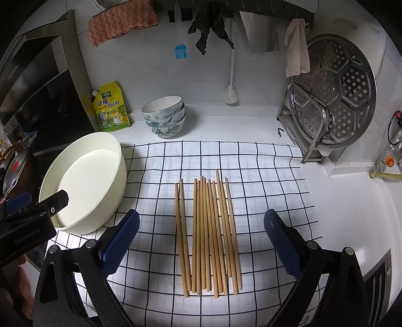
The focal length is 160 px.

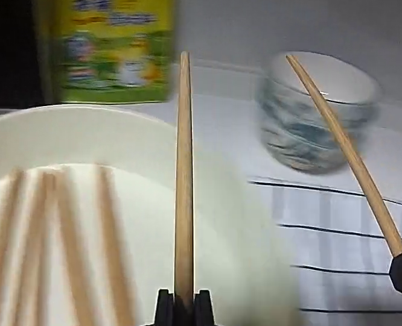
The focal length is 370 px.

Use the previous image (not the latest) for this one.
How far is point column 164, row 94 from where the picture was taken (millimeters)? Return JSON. {"result_mm": 449}
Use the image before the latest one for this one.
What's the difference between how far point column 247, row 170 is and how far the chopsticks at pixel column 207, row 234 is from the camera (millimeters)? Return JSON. {"result_mm": 90}
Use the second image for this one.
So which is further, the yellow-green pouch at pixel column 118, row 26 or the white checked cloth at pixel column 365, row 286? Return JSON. {"result": "yellow-green pouch"}
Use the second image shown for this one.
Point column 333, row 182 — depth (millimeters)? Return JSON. {"result_mm": 387}
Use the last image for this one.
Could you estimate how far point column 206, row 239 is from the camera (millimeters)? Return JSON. {"result_mm": 281}
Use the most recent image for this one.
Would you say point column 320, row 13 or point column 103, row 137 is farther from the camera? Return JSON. {"result": "point column 320, row 13"}
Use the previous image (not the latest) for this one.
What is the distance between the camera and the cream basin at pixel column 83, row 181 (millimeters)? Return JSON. {"result_mm": 328}
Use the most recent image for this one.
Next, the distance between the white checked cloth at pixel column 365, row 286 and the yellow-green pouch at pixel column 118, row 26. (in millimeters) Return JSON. {"result_mm": 359}
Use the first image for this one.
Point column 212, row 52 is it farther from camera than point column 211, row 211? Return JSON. {"result": true}
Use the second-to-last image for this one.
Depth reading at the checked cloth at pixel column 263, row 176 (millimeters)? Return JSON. {"result_mm": 350}
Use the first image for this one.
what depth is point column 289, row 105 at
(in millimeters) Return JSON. {"result_mm": 418}
